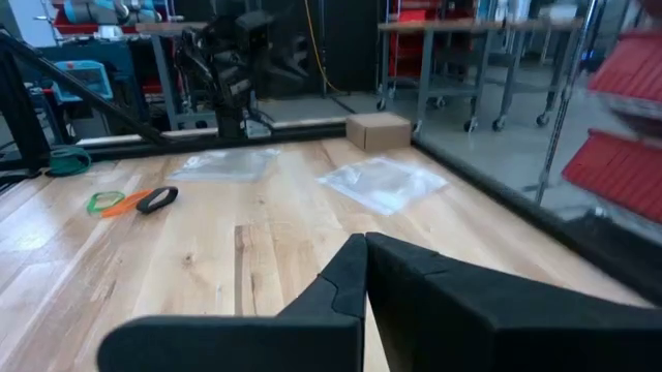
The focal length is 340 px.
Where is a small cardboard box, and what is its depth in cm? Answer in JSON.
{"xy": [378, 130], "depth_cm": 66.7}
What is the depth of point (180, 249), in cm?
38.5
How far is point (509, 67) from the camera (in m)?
3.18
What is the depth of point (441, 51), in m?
3.77
